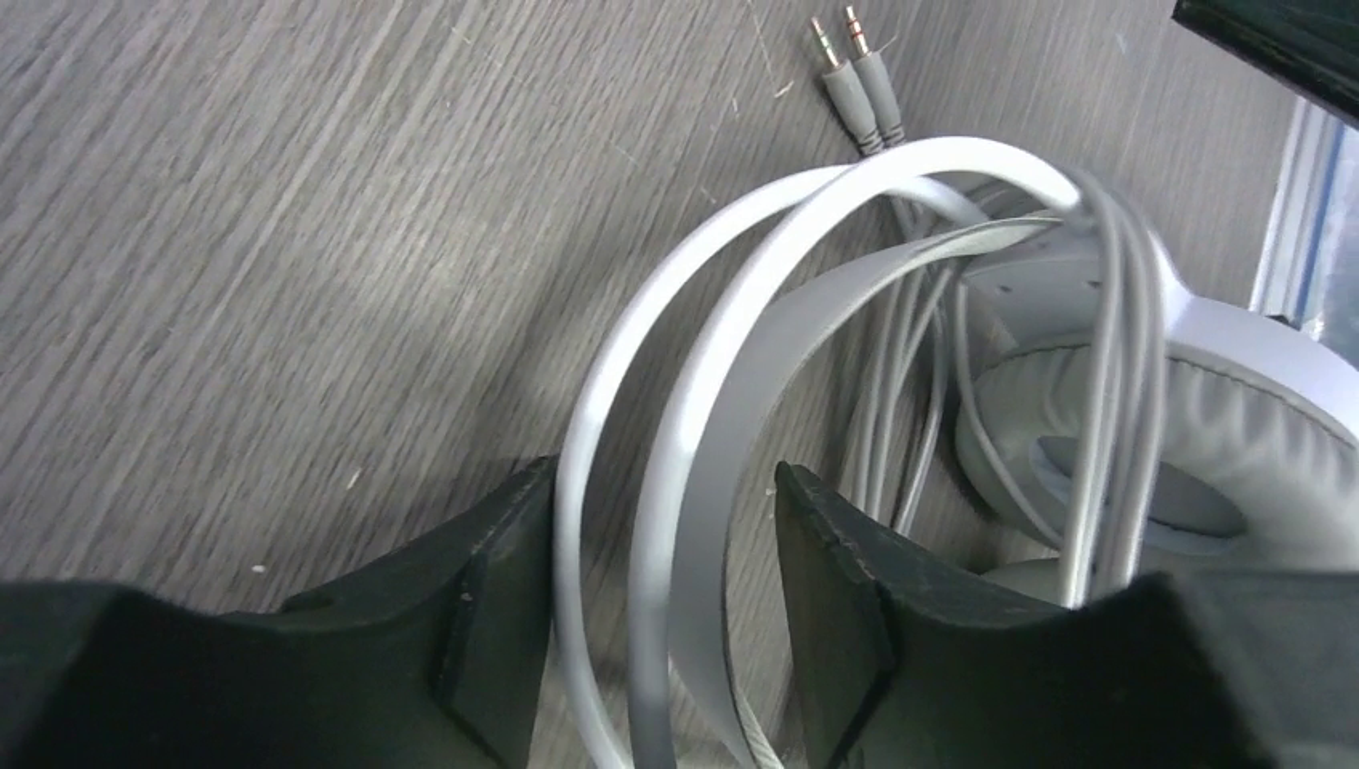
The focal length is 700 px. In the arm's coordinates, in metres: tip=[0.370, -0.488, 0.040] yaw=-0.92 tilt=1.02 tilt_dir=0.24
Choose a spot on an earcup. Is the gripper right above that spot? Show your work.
Earcup: at (1257, 484)
Going straight down, the gripper lands at: (667, 471)
Gap right in the picture ~ 0.116 m
Gap up in the picture ~ -0.004 m
Picture right, in the arm's axes = (cos(yaw), sin(yaw)) = (cos(-0.92), sin(-0.92)) = (0.606, -0.796)
Picture up, in the arm's axes = (-sin(yaw), cos(yaw)) = (0.796, 0.606)
Move = gap right * picture right + gap up * picture up = 0.116 * (0.606, -0.796) + (-0.004) * (0.796, 0.606) = (0.067, -0.095) m
Target = tip + move = (0.370, -0.488) + (0.067, -0.095) = (0.437, -0.583) m
Distance to move = sqrt(0.067**2 + (-0.095)**2) = 0.116 m
Lined up (within 0.02 m)? 0.116 >= 0.02, so no
